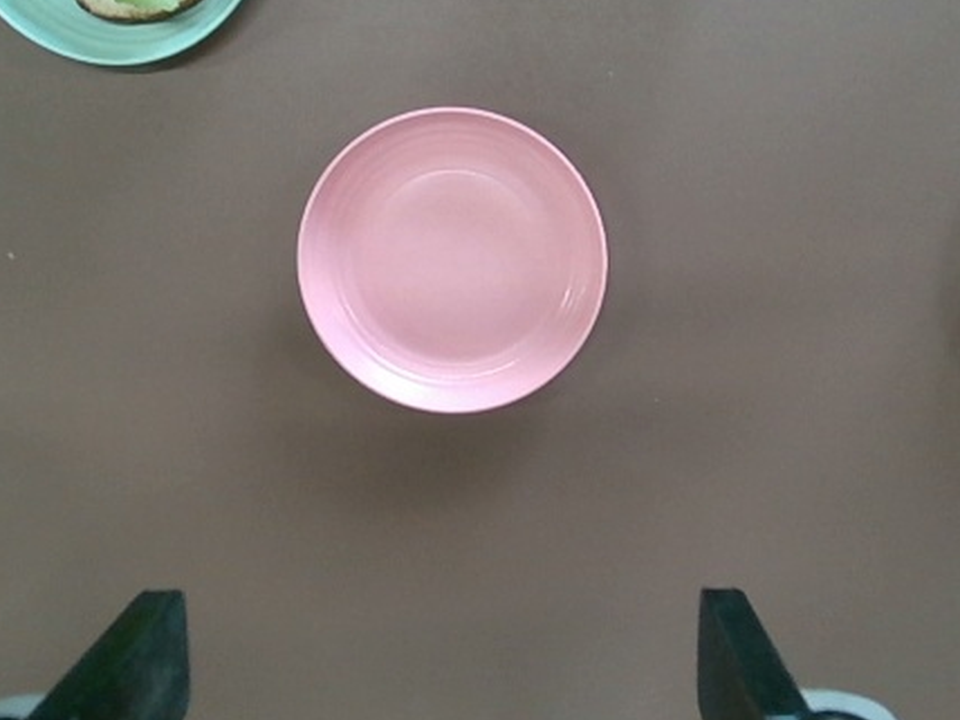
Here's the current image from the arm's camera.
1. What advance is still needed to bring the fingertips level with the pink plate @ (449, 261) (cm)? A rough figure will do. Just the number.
42
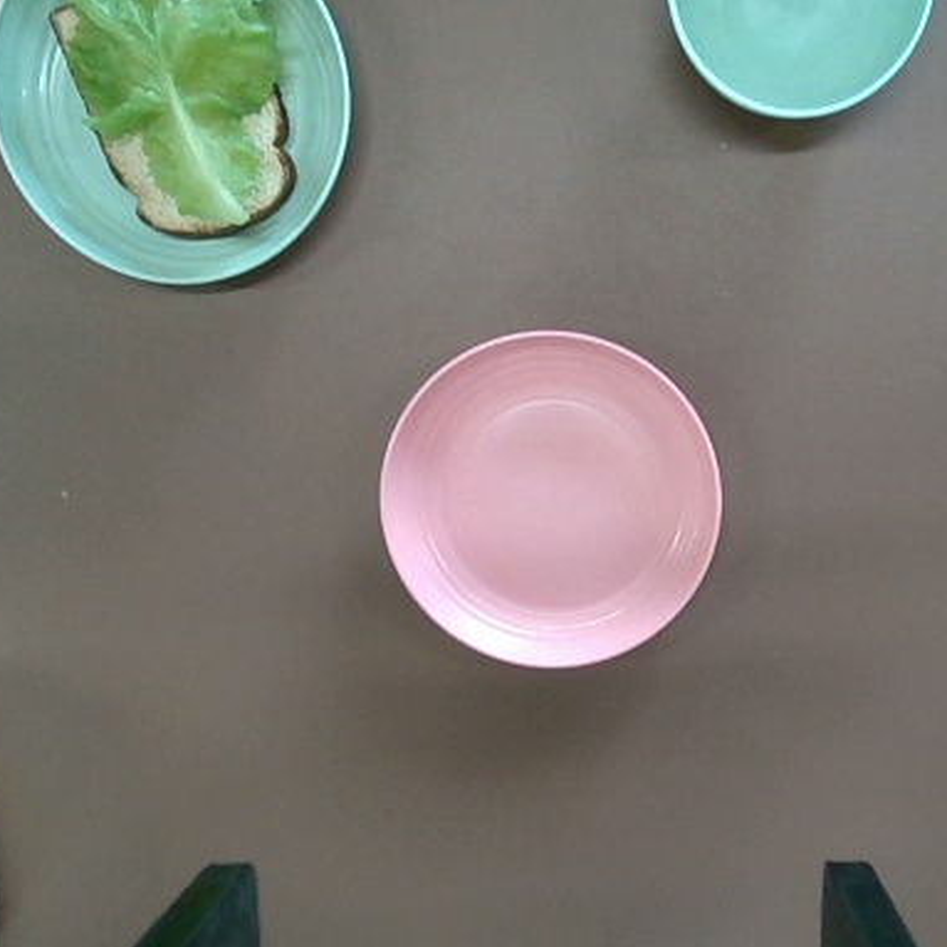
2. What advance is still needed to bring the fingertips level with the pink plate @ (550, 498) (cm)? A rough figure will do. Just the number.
42
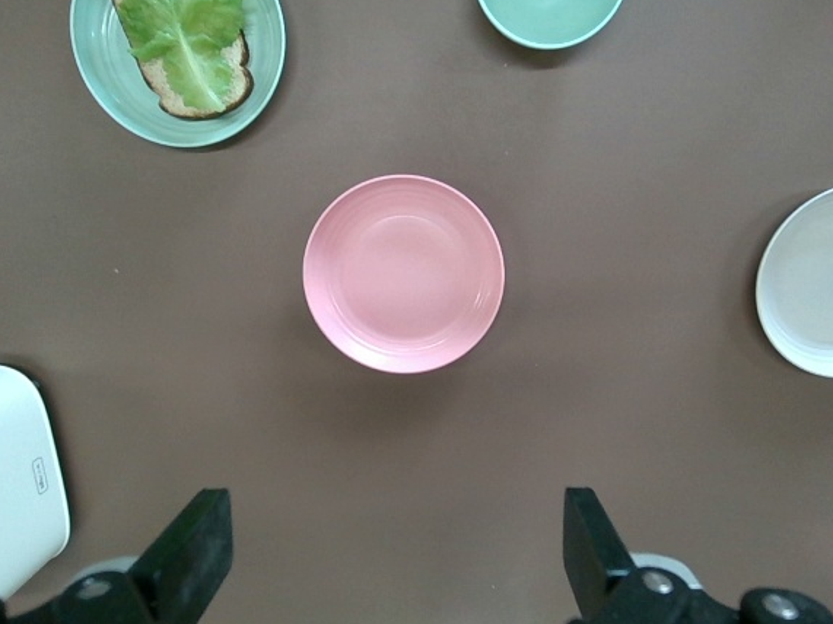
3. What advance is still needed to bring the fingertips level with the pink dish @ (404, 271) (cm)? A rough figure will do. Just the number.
42
